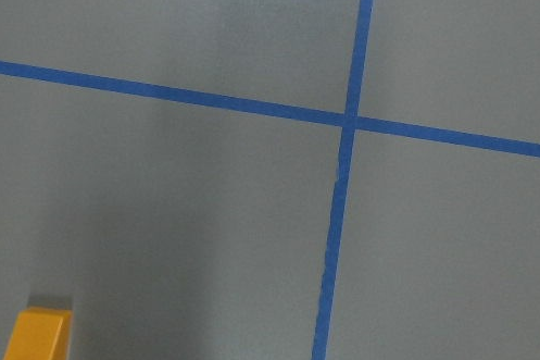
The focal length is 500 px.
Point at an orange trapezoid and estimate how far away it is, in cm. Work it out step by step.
Location: (33, 354)
Edge pixels: (6, 350), (65, 359)
Apparent size = √((65 − 6)² + (359 − 350)²) = 60 px
Physical size ≈ 4.0 cm
Depth = focal length × physical size ÷ apparent size = 500 × 4.0 ÷ 60 = 33.3 cm
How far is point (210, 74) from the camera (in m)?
0.38
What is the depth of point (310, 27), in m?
0.39
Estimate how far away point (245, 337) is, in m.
0.36
